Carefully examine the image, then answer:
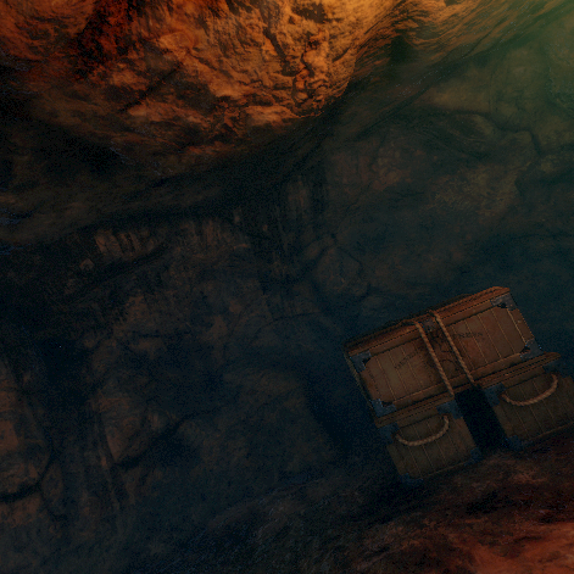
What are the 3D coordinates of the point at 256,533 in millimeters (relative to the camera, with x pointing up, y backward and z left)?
(-3305, -5359, 432)

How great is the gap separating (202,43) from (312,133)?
358 centimetres

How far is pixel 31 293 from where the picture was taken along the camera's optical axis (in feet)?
20.6

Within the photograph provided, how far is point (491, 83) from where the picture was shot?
6837mm

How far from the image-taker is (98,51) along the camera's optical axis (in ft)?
10.3

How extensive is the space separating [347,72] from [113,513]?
281 inches

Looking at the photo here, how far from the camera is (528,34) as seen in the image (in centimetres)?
590

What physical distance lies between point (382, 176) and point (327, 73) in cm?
457

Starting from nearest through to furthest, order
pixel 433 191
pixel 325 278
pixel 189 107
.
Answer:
1. pixel 189 107
2. pixel 433 191
3. pixel 325 278

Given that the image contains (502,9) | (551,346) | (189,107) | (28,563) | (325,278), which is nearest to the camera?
(189,107)

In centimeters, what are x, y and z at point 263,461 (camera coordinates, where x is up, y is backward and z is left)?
(-307, -700, 44)

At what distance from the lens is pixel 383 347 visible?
16.4ft

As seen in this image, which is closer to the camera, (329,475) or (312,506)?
(312,506)

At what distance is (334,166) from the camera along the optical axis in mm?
8009

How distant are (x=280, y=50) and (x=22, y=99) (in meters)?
2.44

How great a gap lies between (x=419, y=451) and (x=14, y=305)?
21.6 feet

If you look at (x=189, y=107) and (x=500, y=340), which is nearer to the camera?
(x=189, y=107)

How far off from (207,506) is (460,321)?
5.10 m

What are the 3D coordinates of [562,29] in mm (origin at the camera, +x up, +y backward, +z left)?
(3774, -5895, -4004)

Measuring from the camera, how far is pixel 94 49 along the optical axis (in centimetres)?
311

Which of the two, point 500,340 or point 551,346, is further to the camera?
point 551,346

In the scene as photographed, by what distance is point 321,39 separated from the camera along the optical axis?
349cm

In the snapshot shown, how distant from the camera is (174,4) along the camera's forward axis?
301cm
